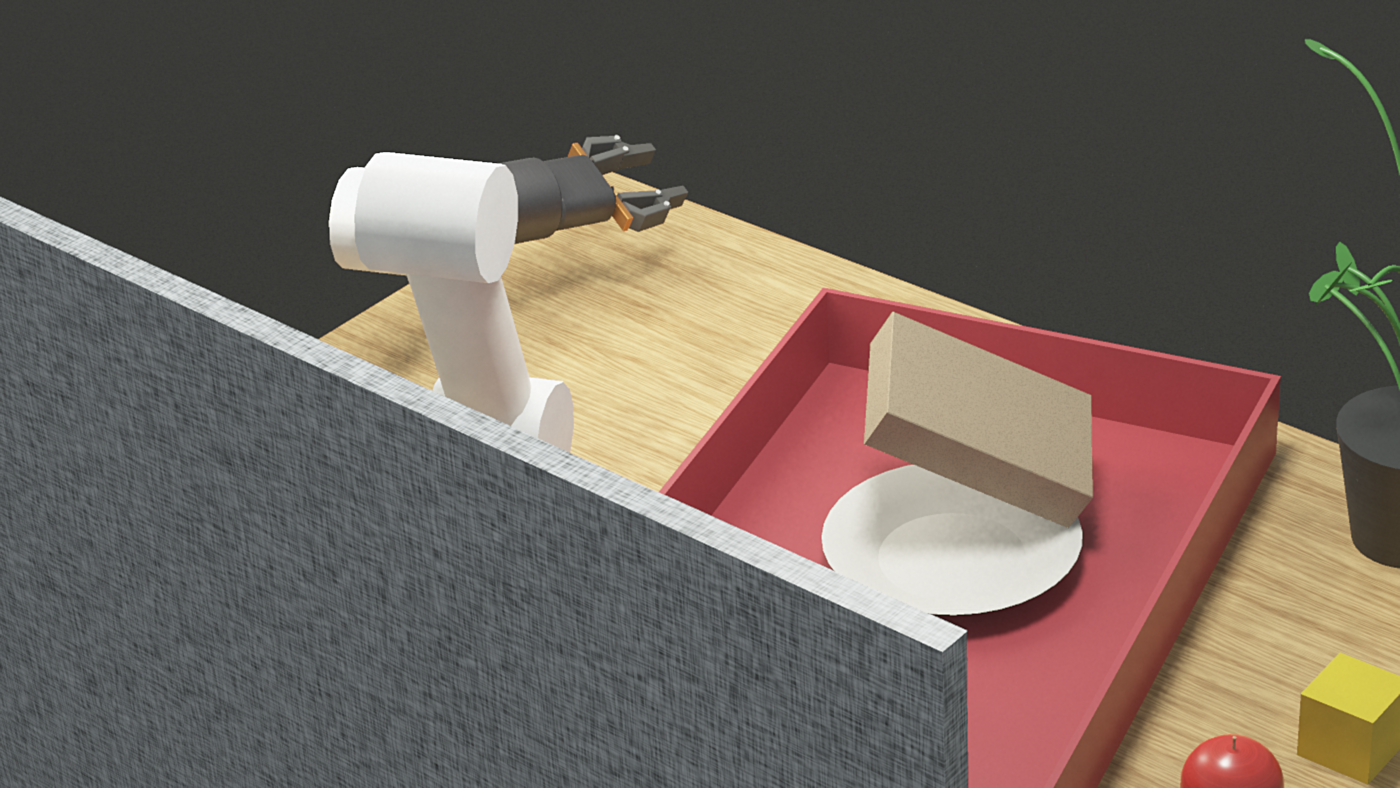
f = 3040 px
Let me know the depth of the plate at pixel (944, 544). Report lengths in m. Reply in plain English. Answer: 2.39 m or so.
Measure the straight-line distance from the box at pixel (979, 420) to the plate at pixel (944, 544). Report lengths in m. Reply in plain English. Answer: ~0.11 m
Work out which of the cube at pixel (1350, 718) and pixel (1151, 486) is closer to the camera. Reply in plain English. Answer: The cube at pixel (1350, 718), by the look of it.
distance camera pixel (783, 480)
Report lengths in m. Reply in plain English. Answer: Around 2.48 m.
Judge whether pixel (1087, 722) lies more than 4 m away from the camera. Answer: No.
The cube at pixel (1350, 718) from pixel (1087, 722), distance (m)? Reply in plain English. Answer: Close to 0.19 m.
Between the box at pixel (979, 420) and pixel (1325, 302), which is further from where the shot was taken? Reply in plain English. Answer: It's pixel (1325, 302).
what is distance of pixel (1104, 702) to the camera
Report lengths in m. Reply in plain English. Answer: Estimated at 2.12 m.
